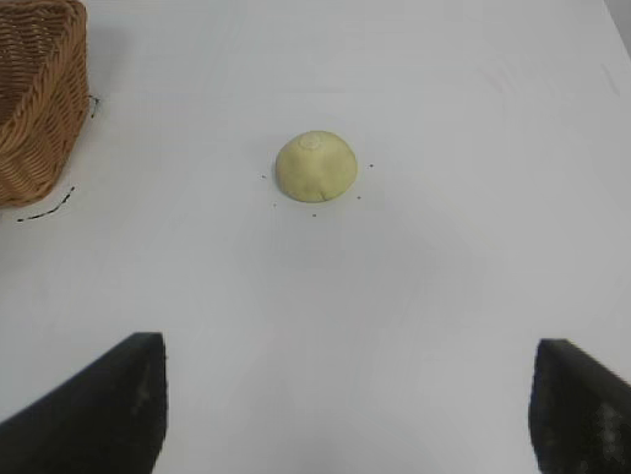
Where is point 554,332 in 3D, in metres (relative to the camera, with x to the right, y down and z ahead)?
(0.155, 0.062, 0.404)

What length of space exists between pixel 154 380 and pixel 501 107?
1.670 feet

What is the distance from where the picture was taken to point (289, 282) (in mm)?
448

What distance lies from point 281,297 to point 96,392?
346 millimetres

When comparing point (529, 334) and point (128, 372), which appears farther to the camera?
point (529, 334)

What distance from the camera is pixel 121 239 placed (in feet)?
1.60

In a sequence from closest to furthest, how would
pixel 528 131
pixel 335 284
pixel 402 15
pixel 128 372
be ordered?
pixel 128 372 → pixel 335 284 → pixel 528 131 → pixel 402 15

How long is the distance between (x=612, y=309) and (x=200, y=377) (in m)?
0.27

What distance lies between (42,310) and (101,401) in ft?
1.27

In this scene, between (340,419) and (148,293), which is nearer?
(340,419)

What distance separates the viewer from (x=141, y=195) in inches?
20.38

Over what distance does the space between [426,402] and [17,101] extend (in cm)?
46.0

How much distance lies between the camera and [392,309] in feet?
1.40

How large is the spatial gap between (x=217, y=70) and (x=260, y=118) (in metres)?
0.09

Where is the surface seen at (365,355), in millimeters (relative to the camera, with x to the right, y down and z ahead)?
(32, 76, 404)

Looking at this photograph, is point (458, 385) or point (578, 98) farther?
point (578, 98)

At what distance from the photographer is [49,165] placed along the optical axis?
19.95 inches

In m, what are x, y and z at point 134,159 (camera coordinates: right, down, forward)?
(-0.154, -0.066, 0.546)

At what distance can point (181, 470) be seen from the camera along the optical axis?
36.4 centimetres

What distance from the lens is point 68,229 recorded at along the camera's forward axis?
49.8 centimetres

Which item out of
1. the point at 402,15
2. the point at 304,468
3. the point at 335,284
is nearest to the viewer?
the point at 304,468

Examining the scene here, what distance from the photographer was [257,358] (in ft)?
1.34

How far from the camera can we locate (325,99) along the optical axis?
0.58 metres
